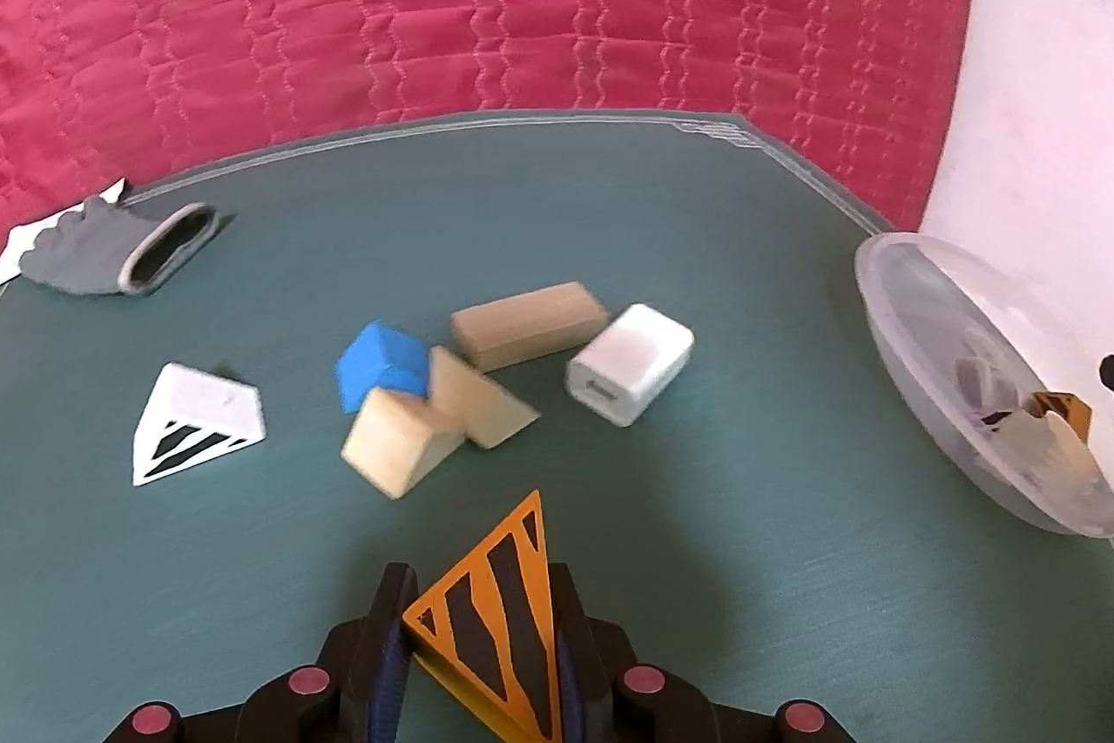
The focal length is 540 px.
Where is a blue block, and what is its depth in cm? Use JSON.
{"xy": [383, 358], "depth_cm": 19.4}
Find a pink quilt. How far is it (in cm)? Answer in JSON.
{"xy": [340, 4], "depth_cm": 34.1}
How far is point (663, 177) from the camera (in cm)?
34.5
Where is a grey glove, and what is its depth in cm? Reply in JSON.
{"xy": [103, 248], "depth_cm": 28.4}
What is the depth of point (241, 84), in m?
0.367
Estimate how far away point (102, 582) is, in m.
0.155
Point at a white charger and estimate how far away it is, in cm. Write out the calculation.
Pixel: (635, 358)
Endpoints: (599, 334), (661, 390)
Size in pixels = sqrt((661 - 599)**2 + (390 - 334)**2) = 84 px
True size ~ 3.1 cm
Depth = focal length * true size / size in pixels = 540 * 3.1 / 84 = 19.9 cm
